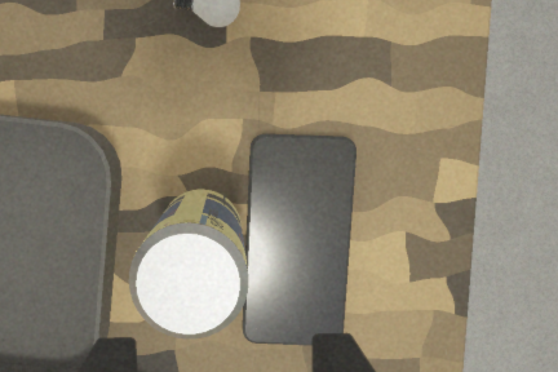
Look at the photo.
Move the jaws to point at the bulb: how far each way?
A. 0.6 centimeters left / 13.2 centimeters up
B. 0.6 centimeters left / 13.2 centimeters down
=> A
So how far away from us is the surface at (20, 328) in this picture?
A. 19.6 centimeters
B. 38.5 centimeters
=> B
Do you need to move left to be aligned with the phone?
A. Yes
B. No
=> B
